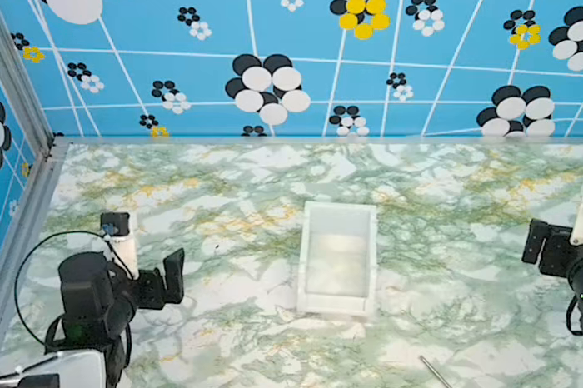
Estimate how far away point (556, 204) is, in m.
1.117
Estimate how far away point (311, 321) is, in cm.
97.5
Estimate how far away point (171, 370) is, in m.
0.924
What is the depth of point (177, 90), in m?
1.183
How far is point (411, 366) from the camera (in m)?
0.930
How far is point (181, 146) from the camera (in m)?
1.209
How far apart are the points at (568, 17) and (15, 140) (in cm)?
103.3
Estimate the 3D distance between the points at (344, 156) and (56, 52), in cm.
56.9
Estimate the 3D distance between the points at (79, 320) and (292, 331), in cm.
35.6
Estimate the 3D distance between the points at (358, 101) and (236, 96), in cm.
24.1
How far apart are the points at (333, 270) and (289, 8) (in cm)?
45.3
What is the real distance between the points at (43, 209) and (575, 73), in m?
1.014
